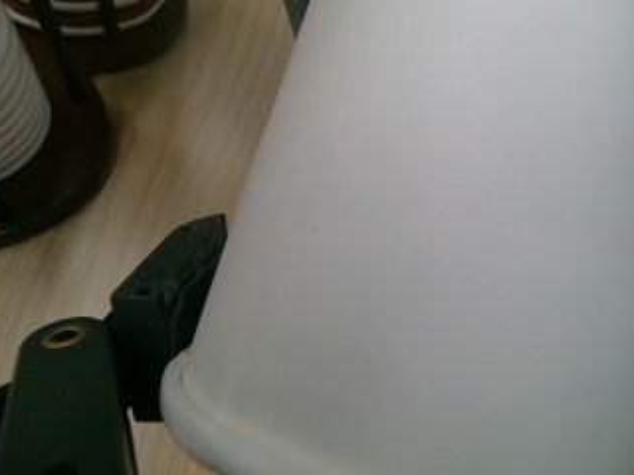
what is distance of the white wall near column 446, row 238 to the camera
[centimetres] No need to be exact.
6 cm

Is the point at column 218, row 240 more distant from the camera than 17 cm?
No

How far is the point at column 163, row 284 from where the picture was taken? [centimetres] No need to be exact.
7 cm

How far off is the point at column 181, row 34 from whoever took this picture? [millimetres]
244 mm

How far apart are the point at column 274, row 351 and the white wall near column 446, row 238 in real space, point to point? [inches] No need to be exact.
1 in

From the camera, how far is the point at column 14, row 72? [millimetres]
158 mm

